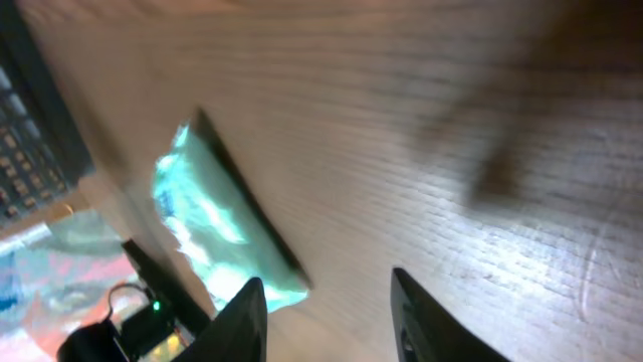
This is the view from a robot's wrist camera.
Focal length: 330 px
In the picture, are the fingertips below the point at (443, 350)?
No.
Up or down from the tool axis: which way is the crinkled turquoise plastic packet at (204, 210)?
Shift down.
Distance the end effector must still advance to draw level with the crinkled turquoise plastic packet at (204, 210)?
About 3.7 inches along the axis.
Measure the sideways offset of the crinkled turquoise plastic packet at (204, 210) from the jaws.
About 2.7 inches left.
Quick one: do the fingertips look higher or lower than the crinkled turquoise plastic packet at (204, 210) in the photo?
The fingertips are lower in the photo.
